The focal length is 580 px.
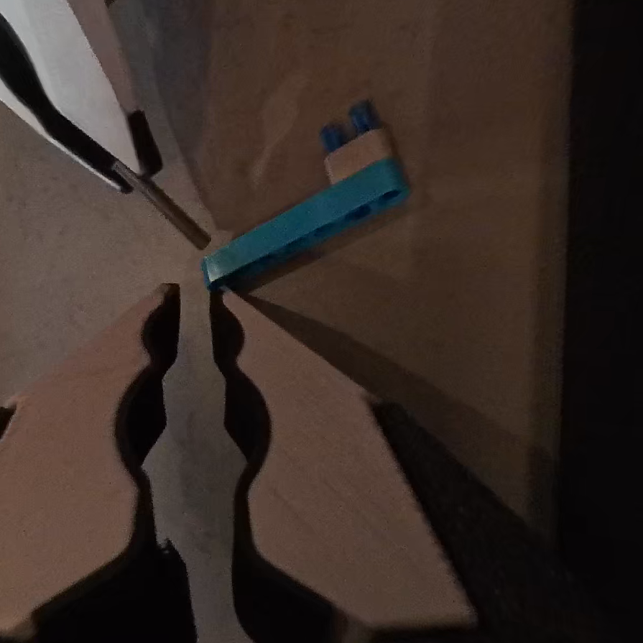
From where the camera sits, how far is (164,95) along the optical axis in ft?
0.582

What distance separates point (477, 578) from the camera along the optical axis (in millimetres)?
72

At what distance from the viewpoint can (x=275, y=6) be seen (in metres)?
0.164

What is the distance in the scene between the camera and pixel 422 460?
0.089 meters

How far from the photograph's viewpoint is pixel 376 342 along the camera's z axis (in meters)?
0.135

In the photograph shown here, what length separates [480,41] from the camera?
5.41 inches

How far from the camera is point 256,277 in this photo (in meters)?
0.151
